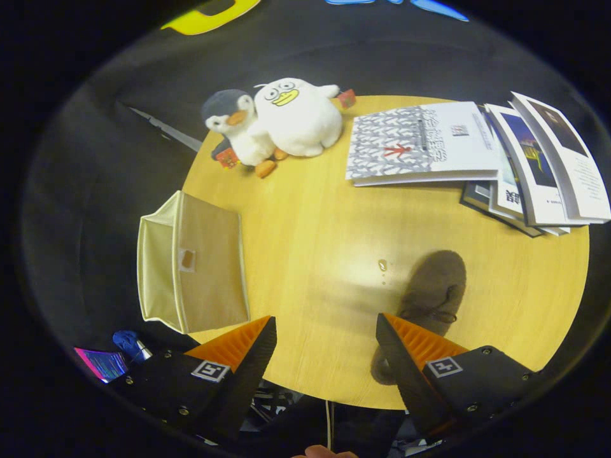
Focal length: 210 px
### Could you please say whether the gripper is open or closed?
Open

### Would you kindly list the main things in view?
Plush toys, books, a shoe, a fabric bin, a table

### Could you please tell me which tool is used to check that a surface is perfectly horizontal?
A spirit level

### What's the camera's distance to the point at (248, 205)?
45.9cm

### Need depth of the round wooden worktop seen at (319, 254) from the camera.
35.8cm

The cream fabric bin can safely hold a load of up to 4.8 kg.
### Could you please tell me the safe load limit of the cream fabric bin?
The cream fabric bin can safely hold up to 4.8 kg.

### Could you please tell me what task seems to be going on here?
Possibly tidying up a table

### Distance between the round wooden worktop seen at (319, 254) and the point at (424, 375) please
30.5cm

